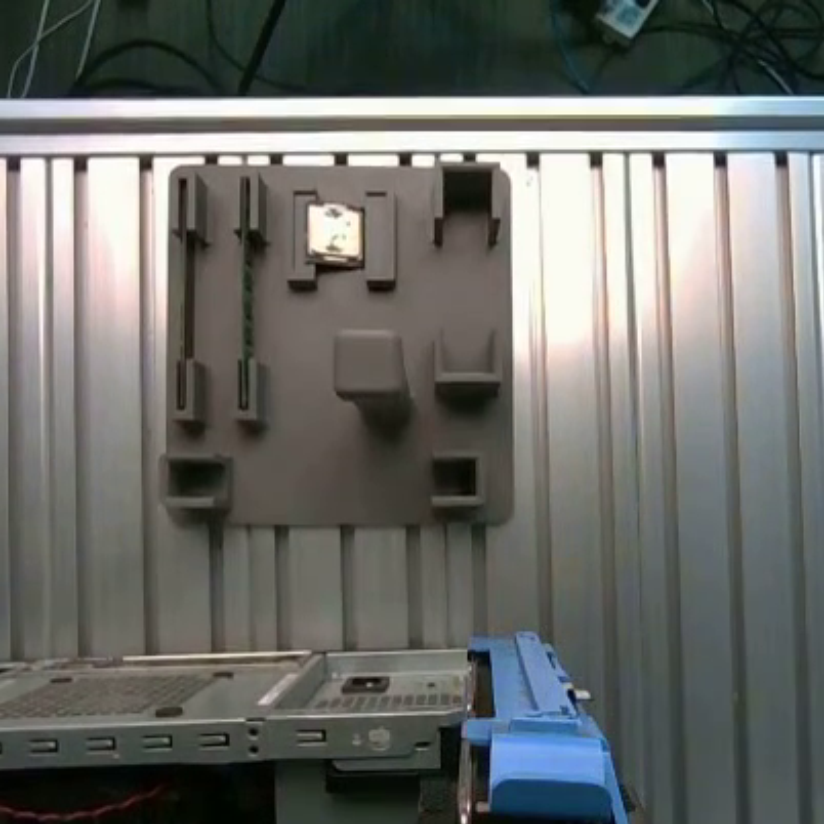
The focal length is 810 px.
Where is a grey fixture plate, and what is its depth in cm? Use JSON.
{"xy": [316, 460], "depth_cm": 48.8}
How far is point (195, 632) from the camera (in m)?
0.49
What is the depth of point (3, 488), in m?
0.49
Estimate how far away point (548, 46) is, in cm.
137.4
